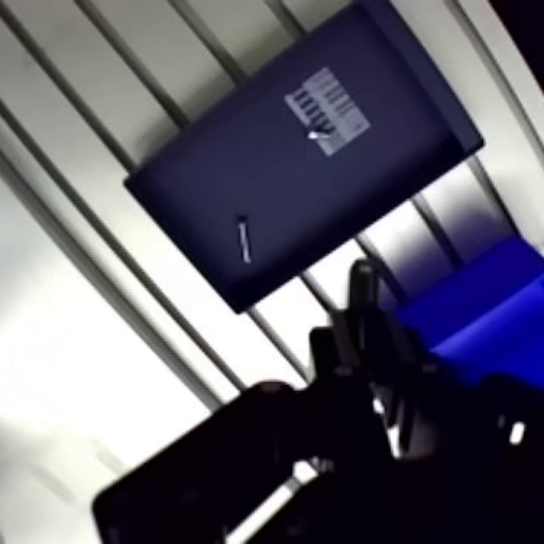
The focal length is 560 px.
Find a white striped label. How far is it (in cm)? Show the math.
Position in the image: (321, 104)
Edges: (304, 83), (348, 142)
Size in pixels = sqrt((348 - 304)^2 + (142 - 83)^2) = 74 px
Real size: about 5.0 cm
Distance = focal length * real size / size in pixels = 560 * 5.0 / 74 = 37.8 cm
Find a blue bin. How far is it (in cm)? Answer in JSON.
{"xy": [531, 345], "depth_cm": 41.1}
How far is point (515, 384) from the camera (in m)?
0.128
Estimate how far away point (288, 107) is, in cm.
35.7
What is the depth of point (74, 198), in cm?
40.0
